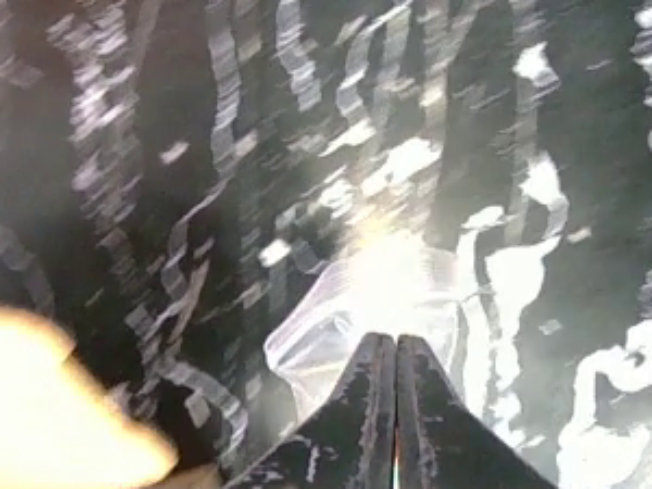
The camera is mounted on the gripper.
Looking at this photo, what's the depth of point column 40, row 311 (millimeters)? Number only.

328

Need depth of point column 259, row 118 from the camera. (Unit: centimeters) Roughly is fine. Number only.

28

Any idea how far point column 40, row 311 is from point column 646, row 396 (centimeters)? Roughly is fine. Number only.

22

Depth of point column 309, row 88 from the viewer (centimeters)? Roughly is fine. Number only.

27

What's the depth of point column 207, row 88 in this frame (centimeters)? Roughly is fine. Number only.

29

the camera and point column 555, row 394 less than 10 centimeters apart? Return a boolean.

false

